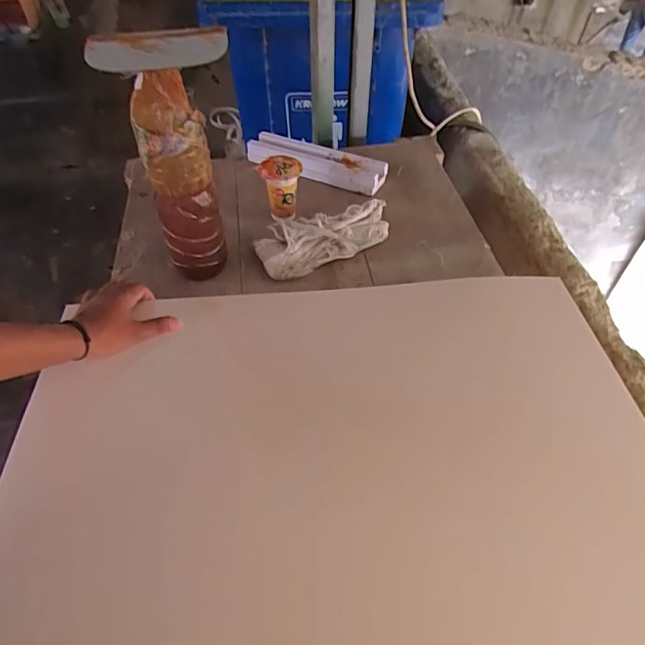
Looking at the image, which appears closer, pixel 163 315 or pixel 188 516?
pixel 188 516

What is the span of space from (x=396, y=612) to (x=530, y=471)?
24.2 cm

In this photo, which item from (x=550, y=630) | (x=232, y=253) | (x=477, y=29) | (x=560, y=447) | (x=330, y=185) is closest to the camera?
(x=550, y=630)

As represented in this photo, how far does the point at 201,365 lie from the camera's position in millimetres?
597

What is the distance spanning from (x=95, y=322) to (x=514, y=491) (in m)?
0.560

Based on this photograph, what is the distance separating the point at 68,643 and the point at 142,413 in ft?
0.794

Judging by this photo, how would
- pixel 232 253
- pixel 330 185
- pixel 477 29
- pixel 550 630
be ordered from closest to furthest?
pixel 550 630 → pixel 232 253 → pixel 330 185 → pixel 477 29

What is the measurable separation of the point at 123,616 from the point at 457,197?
80.7 cm

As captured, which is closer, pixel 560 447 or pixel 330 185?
pixel 560 447

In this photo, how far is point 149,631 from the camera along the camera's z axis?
520 mm

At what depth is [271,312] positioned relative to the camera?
639mm

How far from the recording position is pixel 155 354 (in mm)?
599

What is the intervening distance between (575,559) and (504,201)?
93.2 centimetres

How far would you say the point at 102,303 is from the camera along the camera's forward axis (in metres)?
0.608

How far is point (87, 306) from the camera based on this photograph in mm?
604

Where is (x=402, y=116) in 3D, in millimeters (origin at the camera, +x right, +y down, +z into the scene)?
(241, -624, 1457)

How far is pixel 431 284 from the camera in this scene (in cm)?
67.4

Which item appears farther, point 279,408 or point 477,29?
point 477,29

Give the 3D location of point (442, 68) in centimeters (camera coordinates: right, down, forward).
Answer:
(45.9, -97.3, 184.0)

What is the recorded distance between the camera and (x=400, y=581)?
54.0cm

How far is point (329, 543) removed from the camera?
0.561 m

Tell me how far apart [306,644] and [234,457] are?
0.708 feet

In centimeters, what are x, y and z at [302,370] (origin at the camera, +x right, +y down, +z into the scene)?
(-2.5, 6.1, 60.2)
